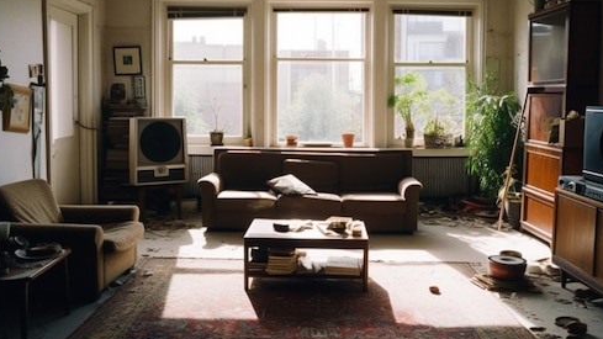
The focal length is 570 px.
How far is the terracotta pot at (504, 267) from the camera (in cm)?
402.3
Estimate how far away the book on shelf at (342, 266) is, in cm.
395.5
